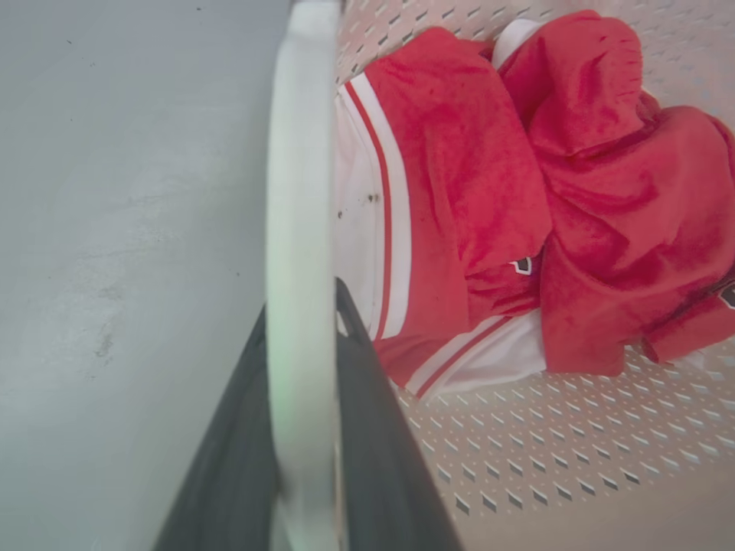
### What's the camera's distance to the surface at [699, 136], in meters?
~0.199 m.

